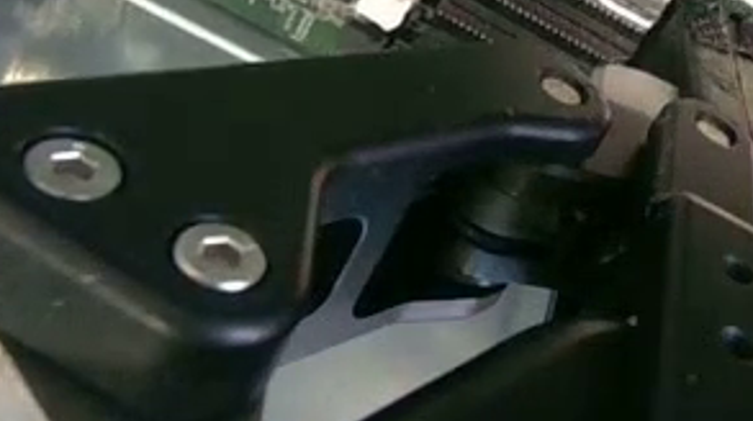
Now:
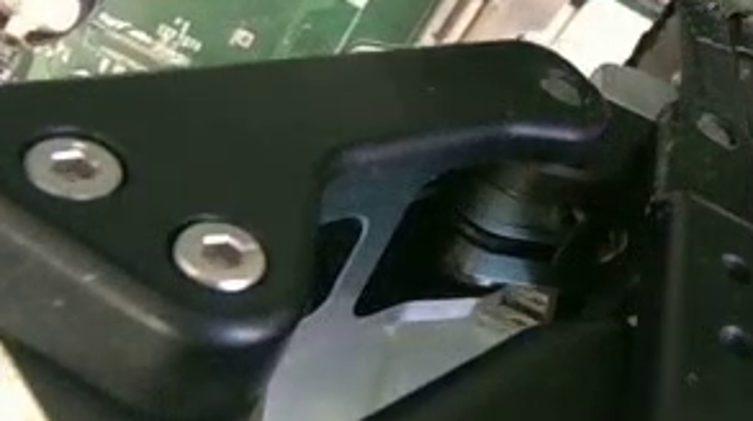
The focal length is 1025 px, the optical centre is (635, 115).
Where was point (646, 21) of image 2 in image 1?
out of view
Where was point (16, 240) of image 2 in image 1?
on the gripper
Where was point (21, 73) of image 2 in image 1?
out of view
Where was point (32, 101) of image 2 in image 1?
on the gripper
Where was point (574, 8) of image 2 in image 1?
out of view
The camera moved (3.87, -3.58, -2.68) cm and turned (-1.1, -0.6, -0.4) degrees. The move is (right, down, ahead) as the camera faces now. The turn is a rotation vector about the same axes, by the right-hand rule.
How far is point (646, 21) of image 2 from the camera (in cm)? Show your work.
Match in image 1: out of view, so can't triangulate
Depth ≈ 19.5 cm
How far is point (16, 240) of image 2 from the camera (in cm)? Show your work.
Match in image 1: it moves with the camera, so can't triangulate
Depth ≈ 6.5 cm
